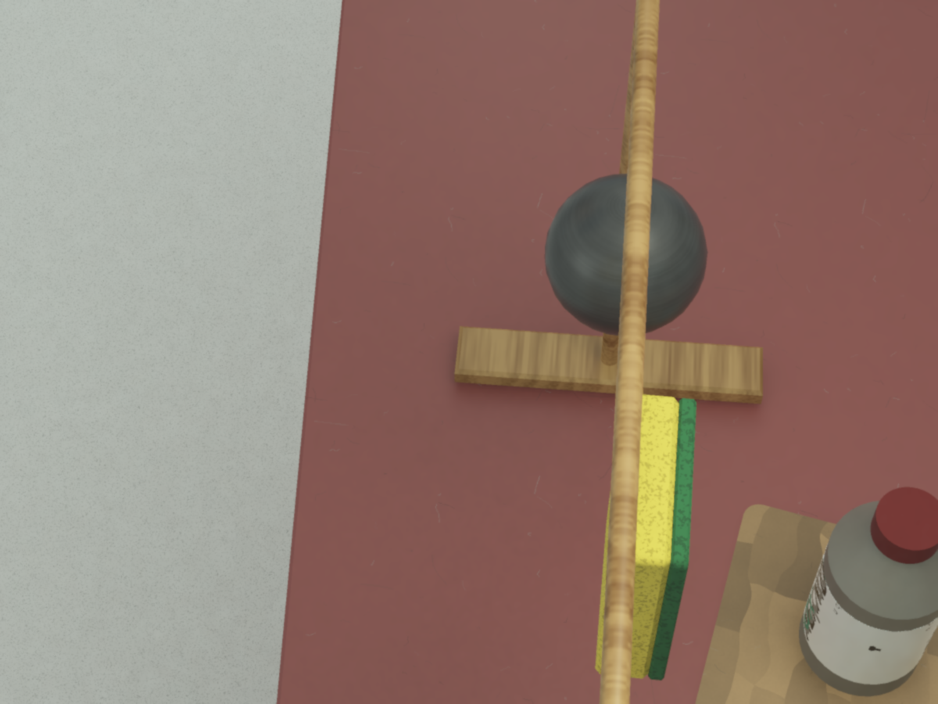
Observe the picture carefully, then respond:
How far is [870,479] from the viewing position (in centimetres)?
90.3

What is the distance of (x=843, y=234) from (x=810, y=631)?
0.257 metres

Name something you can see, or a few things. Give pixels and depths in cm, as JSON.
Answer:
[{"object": "ball", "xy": [599, 254], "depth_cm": 70.0}, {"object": "sponge", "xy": [659, 532], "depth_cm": 58.9}]

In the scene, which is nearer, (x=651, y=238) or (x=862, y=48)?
(x=651, y=238)

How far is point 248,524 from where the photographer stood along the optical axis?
175.2cm

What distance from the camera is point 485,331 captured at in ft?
3.078

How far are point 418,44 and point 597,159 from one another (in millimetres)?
136

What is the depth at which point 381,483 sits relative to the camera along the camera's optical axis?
904 millimetres

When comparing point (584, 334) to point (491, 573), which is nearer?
point (491, 573)

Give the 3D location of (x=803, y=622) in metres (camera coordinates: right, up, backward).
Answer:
(0.159, -0.128, -0.844)

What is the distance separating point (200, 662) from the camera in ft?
5.489

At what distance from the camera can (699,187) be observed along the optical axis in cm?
100.5

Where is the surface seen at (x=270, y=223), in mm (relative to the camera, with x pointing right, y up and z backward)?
(-219, 141, -1954)

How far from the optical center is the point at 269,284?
1.909 meters

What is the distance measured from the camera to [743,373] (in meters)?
0.922

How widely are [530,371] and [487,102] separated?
0.196 m

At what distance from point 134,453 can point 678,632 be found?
1.038 m

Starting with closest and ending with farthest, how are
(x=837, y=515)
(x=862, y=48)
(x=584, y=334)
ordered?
1. (x=837, y=515)
2. (x=584, y=334)
3. (x=862, y=48)
